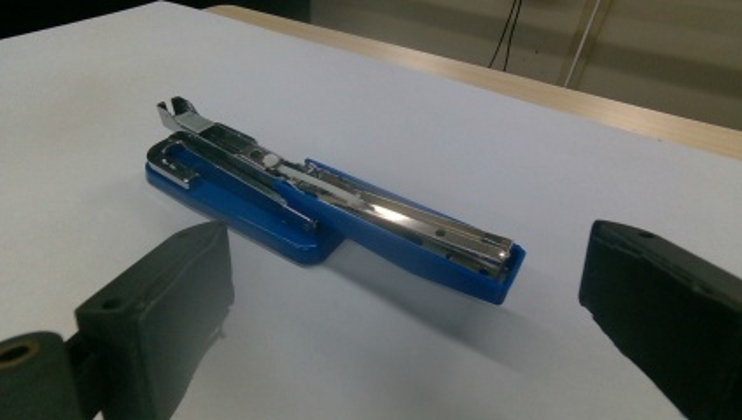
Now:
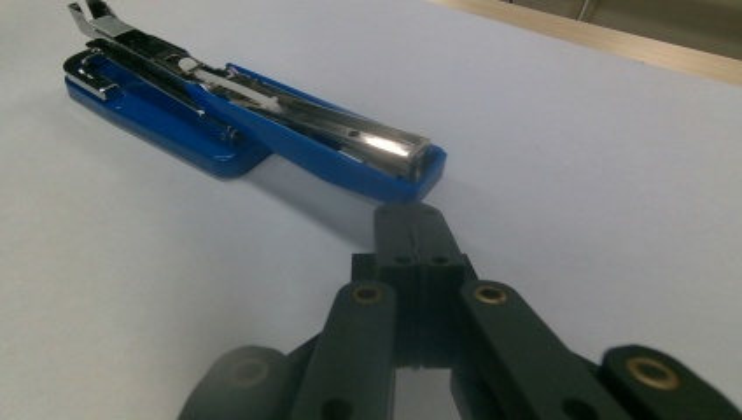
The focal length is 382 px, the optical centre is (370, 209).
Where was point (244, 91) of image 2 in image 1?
[328, 188]
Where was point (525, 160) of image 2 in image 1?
[576, 240]
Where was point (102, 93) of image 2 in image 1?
[185, 183]
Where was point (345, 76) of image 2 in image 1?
[397, 157]
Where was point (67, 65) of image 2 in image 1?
[150, 155]
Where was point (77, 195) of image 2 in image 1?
hidden
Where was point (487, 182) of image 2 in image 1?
[546, 264]
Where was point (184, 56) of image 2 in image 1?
[266, 152]
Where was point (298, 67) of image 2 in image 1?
[352, 149]
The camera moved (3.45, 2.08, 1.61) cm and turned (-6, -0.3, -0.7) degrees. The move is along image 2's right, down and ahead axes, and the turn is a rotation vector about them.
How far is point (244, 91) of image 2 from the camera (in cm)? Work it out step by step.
Same point in image 1: (328, 188)
Lens distortion: small
With the camera's turn undone = (328, 188) rotated by (6, 0.3, 0.7) degrees = (330, 147)
Shift in x = 330 - 244 = 86 px
Pixels from centre = 330 - 370 = -40 px
Depth = (focal length * move right - pixels from centre * move ahead) / shift = (382 * 3.45 - (-40) * 1.61) / 86 = (1317.9 - (-64.4)) / 86 = 1382.3 / 86 = 16.1 cm
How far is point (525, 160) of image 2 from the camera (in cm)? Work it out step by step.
Same point in image 1: (576, 240)
Lens distortion: small
With the camera's turn undone = (576, 240) rotated by (6, 0.3, 0.7) degrees = (578, 202)
Shift in x = 578 - 525 = 53 px
Pixels from centre = 578 - 370 = 208 px
Depth = (focal length * move right - pixels from centre * move ahead) / shift = (382 * 3.45 - 208 * 1.61) / 53 = (1317.9 - 334.88) / 53 = 983.02 / 53 = 18.5 cm
